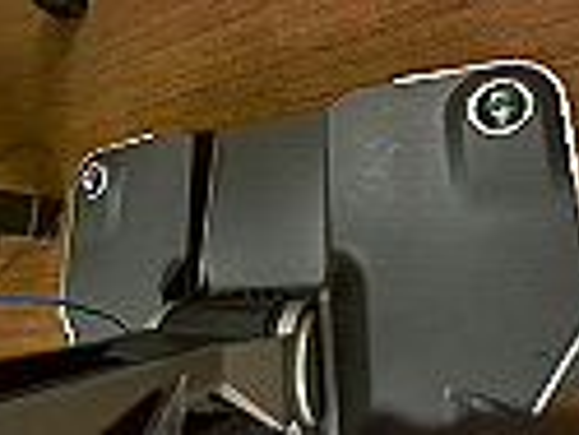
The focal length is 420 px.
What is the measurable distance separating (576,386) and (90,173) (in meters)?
0.633

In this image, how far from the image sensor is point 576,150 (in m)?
0.428

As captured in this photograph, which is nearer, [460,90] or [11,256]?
[460,90]

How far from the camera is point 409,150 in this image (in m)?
0.448

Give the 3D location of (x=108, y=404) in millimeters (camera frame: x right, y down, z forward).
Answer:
(-88, 92, 198)

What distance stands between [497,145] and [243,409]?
0.338 meters

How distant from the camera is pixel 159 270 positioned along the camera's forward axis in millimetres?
542

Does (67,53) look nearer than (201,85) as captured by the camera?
No

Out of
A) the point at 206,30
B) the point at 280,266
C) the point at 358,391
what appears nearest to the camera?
the point at 358,391

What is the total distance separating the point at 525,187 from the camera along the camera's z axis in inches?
15.90

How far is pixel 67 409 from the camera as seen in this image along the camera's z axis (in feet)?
0.585

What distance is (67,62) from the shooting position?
1.017 metres

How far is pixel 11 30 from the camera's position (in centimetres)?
108.2

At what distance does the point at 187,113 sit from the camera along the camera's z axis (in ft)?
2.556

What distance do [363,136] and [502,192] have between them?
0.150 m

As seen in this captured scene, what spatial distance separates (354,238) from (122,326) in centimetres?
32.2

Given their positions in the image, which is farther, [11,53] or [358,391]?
[11,53]

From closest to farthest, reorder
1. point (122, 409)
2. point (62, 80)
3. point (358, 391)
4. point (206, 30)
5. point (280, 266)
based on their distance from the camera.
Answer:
point (122, 409) → point (358, 391) → point (280, 266) → point (206, 30) → point (62, 80)

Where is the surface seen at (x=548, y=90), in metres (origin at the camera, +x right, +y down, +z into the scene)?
(0.243, -0.120, 0.407)

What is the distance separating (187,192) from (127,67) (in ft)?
1.513

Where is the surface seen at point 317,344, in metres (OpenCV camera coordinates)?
(0.026, 0.120, 0.396)

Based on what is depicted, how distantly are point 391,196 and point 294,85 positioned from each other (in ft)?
1.068

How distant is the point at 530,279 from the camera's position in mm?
391
